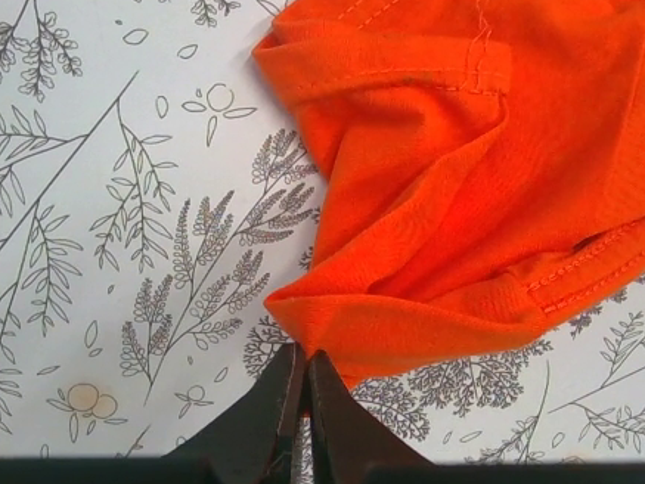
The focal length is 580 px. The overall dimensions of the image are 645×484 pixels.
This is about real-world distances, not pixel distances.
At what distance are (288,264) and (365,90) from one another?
0.200 feet

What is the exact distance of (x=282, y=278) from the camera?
0.637 ft

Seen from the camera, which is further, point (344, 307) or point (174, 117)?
point (174, 117)

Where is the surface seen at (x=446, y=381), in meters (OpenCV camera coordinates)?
(0.046, 0.052, 0.214)

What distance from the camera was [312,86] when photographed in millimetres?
170

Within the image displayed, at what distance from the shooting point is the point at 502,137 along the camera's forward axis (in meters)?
0.176

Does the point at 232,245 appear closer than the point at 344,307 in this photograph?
No

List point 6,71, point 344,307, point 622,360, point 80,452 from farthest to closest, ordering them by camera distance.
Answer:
point 622,360 → point 80,452 → point 6,71 → point 344,307

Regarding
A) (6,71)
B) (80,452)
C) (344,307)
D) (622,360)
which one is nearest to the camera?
(344,307)

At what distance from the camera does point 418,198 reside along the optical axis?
0.514 ft

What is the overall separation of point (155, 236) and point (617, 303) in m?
0.175

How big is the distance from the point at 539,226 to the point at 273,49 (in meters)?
0.090

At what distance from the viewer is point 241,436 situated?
0.085 meters

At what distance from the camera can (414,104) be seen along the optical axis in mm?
167

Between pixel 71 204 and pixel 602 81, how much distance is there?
0.530ft

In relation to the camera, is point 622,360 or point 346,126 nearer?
point 346,126

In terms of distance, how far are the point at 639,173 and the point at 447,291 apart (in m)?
0.063

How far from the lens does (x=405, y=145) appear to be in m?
0.169

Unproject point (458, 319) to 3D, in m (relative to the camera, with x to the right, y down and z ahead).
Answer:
(0.034, 0.020, 0.146)

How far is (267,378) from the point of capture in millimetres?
116

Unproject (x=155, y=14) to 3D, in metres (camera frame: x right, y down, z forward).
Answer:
(-0.049, -0.067, 0.174)

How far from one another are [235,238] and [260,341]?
0.036 m

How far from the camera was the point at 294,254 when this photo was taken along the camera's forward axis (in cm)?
19.4
